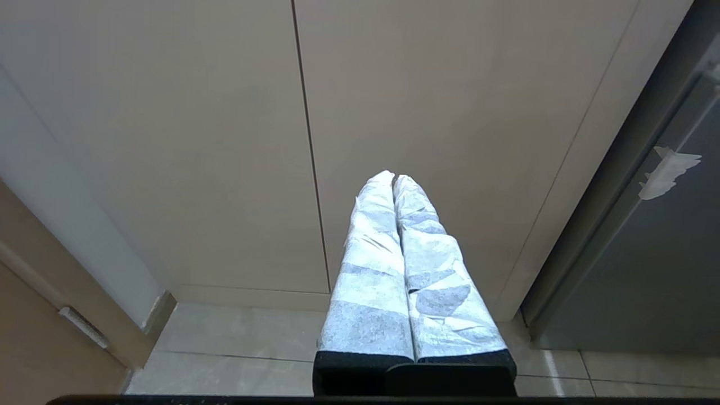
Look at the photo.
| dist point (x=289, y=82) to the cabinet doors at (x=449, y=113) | 25.7 cm. |
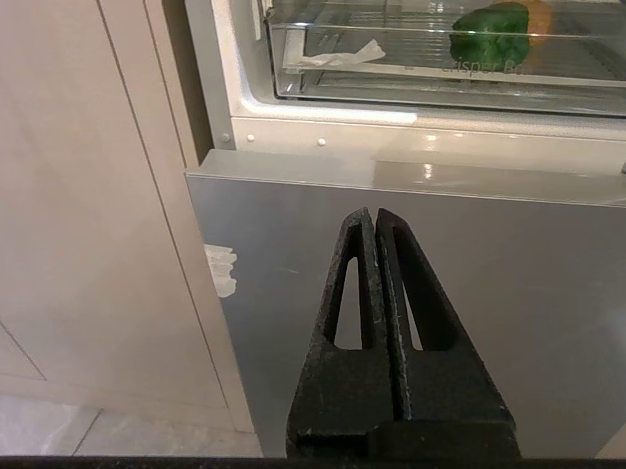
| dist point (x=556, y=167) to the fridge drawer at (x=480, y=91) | 12.1 cm. |
